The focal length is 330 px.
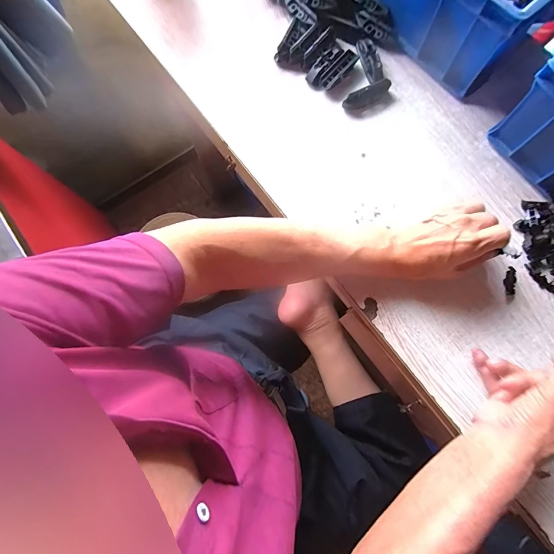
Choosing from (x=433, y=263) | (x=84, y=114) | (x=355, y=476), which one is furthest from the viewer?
(x=84, y=114)

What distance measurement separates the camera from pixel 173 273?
0.988ft

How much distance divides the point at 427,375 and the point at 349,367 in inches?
8.42

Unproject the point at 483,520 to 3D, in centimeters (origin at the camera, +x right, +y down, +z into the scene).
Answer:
(17.6, 20.8, 28.2)

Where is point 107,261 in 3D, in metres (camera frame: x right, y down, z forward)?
(-0.137, -0.012, 0.267)

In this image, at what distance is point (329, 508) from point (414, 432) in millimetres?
169

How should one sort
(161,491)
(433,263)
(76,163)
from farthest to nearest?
(76,163), (433,263), (161,491)

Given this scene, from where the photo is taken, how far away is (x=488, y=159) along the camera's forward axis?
1.476 ft

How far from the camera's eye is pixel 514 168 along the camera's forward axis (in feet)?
1.457

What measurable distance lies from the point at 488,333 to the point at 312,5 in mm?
508

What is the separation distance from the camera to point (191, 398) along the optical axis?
283 mm

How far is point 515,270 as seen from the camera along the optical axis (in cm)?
41.2

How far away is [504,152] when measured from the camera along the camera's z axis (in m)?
0.438

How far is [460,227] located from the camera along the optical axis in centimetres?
34.5

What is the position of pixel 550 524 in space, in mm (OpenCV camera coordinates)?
(293, 266, 354)

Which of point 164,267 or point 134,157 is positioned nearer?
point 164,267

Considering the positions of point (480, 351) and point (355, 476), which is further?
point (355, 476)

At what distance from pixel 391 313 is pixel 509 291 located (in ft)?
0.485

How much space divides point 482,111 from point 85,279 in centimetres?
53.4

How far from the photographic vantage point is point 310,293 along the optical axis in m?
0.581

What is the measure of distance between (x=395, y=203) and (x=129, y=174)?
1132mm

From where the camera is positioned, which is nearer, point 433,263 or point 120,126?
point 433,263

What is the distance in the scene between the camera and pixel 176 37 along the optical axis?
0.495 meters
